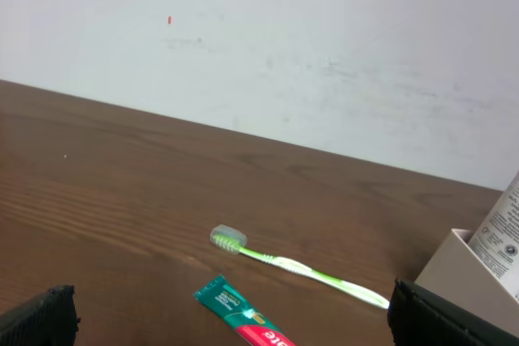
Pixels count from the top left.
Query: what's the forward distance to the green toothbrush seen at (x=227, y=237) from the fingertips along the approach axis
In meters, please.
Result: Approx. 0.22 m.
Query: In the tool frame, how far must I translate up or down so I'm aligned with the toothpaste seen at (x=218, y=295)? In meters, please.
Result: Down by 0.14 m.
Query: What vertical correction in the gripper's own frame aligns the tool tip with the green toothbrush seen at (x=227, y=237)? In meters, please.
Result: Down by 0.14 m.
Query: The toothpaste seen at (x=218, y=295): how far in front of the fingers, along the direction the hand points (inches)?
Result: Approx. 6 in.
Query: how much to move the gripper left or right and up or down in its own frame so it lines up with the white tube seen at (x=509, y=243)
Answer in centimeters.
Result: Right by 21 cm, then down by 8 cm.
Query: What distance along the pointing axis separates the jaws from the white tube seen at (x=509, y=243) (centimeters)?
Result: Approx. 13 cm.
